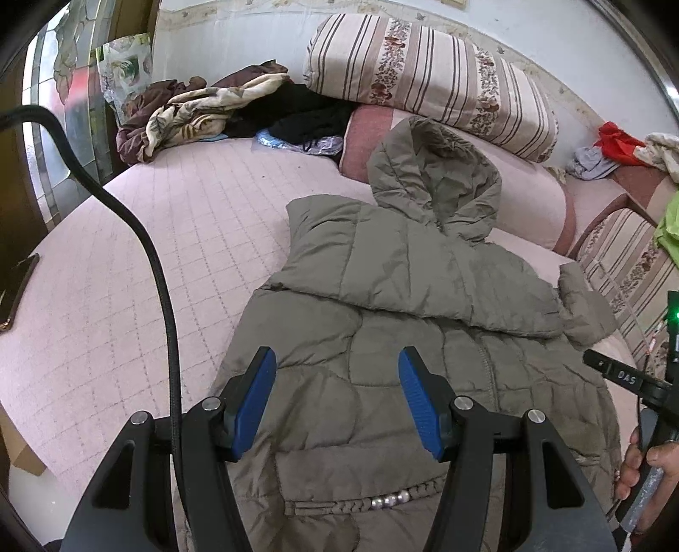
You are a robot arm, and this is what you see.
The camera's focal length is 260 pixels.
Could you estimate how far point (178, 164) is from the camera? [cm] The depth is 48.1 centimeters.
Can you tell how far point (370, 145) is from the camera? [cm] It's roughly 58.3 centimeters from the lens.
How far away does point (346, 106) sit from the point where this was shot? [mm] About 617 millimeters from the camera.
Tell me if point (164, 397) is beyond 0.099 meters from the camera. Yes
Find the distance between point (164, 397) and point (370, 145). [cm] ~64.8 centimeters
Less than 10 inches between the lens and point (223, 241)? No
